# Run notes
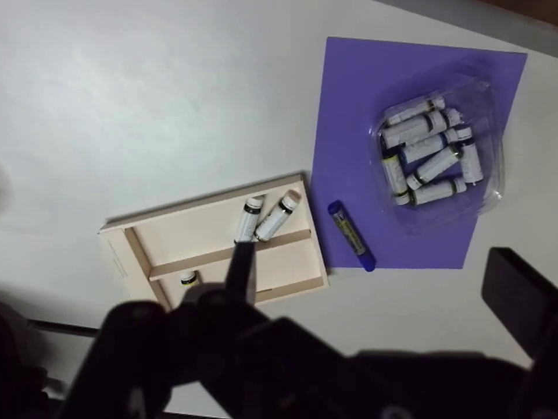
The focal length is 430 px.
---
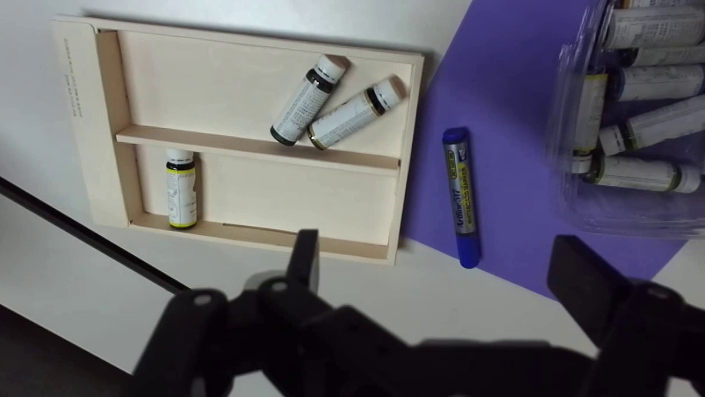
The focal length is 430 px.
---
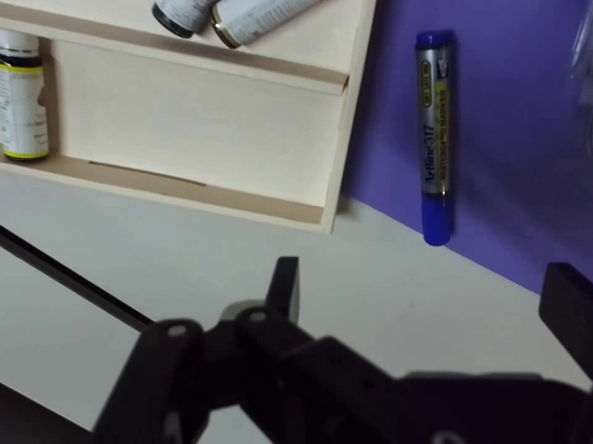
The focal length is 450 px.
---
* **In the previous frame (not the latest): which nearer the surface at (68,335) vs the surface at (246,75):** the surface at (246,75)
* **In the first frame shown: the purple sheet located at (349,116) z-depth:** 55.3 cm
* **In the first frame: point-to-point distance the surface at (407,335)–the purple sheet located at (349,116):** 40.6 cm
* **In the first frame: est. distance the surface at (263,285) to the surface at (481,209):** 34.5 cm
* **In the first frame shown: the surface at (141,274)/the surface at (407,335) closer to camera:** the surface at (141,274)
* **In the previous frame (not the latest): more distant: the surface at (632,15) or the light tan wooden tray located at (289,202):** the light tan wooden tray located at (289,202)
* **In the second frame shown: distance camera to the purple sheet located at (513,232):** 38.4 cm
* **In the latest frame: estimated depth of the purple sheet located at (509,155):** 26.3 cm
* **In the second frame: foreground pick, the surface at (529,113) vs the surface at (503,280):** the surface at (529,113)
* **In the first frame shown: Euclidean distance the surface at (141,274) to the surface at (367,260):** 33.0 cm
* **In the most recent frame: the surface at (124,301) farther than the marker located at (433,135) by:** 12.9 cm
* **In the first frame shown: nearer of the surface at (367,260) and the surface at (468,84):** the surface at (468,84)
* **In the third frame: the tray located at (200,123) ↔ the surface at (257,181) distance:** 5.0 cm
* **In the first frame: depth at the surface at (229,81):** 52.5 cm
